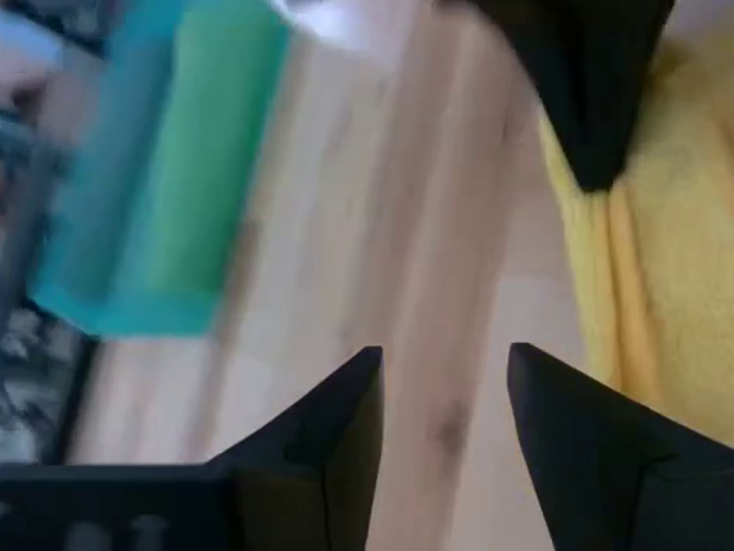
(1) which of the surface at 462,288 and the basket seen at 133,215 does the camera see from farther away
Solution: the basket seen at 133,215
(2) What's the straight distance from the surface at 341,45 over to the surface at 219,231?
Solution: 144 mm
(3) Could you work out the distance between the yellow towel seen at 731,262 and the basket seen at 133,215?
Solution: 454 mm
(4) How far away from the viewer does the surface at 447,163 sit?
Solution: 231 mm
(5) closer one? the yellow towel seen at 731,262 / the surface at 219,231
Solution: the yellow towel seen at 731,262
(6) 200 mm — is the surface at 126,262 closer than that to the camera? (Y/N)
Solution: N
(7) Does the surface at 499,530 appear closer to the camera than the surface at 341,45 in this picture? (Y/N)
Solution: Y
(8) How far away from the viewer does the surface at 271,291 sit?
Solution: 303 mm
